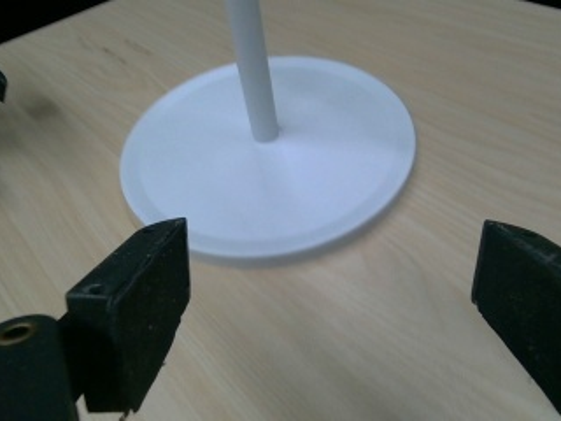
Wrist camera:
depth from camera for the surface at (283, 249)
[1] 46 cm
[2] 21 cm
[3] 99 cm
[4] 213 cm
[2] 21 cm
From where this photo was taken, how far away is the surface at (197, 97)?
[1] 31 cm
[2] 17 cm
[1] 31 cm
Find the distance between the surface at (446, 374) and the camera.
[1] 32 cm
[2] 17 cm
[2] 17 cm
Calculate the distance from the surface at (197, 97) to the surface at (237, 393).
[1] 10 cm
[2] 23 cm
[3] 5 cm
[2] 23 cm
